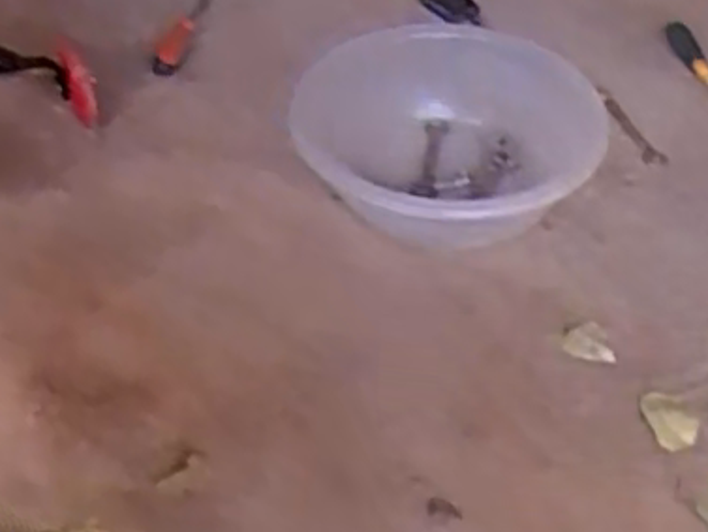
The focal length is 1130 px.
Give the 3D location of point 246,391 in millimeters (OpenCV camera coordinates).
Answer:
(-102, 119, 1126)

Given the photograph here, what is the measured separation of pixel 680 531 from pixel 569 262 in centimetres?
32.3

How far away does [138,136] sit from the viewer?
1403 millimetres

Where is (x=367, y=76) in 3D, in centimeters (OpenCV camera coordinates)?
(1.5, -23.0, 135.9)

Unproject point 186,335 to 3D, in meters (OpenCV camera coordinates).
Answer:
(-0.169, 0.068, 1.188)

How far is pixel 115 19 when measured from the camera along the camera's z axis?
1593 millimetres

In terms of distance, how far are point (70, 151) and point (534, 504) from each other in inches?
28.41

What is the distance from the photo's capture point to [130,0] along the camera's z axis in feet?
5.37

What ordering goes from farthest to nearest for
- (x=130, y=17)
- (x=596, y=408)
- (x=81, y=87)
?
(x=130, y=17), (x=81, y=87), (x=596, y=408)

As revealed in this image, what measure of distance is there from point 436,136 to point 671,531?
55.0 centimetres

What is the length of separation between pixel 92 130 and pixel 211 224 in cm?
26.3

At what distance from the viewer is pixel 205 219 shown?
1279 mm

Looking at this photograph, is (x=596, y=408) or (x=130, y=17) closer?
(x=596, y=408)

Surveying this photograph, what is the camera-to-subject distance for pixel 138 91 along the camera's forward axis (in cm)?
147.5

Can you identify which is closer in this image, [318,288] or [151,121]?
[318,288]

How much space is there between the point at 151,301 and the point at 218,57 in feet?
1.46

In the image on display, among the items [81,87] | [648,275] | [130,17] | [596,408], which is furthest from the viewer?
[130,17]

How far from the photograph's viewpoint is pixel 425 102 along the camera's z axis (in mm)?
1347

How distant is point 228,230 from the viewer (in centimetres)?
126.1

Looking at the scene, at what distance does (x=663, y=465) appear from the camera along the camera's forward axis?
1.04 m

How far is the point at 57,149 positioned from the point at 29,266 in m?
0.20

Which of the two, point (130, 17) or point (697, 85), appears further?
point (130, 17)

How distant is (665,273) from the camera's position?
119.2 cm
